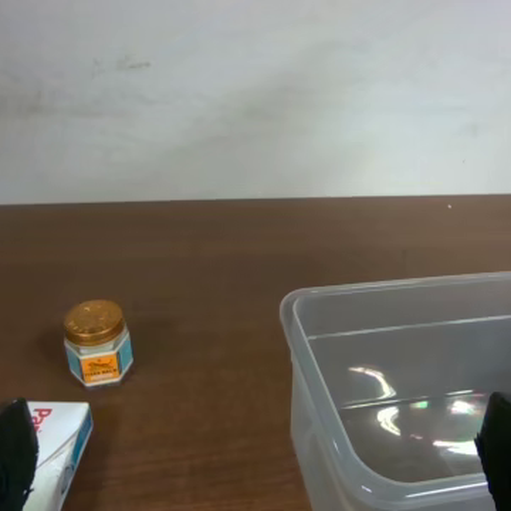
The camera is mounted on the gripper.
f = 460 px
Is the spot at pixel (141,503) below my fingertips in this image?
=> Yes.
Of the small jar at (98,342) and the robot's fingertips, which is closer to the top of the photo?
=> The small jar at (98,342) is nearer the top of the photo than the robot's fingertips.
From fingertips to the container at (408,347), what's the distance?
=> It's 222mm.
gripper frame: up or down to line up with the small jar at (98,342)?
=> You'd move down.
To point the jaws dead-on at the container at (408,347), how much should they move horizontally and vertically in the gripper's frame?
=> You'd move 93mm to the right and 110mm down.
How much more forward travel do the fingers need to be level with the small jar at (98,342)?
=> It's 177mm.
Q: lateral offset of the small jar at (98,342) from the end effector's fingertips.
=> That's 109mm to the left.
